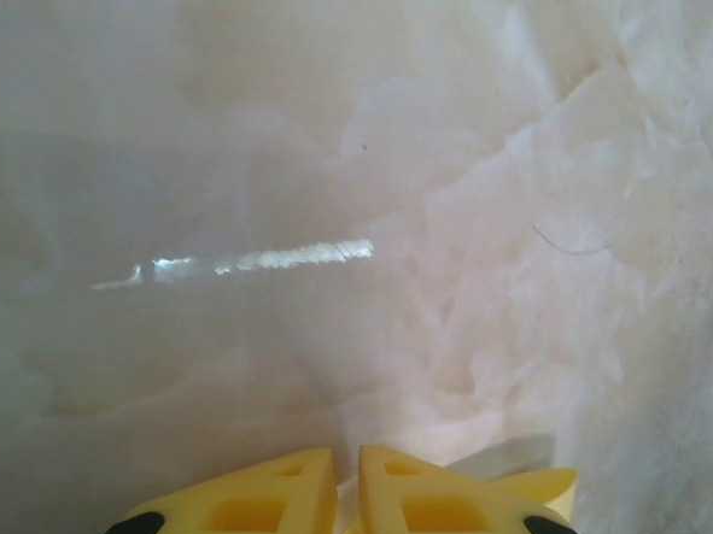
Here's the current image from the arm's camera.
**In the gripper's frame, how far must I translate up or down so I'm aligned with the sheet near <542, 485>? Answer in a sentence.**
It's 0.029 m down.

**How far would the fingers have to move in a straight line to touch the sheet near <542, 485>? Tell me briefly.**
Approximately 0.064 m.

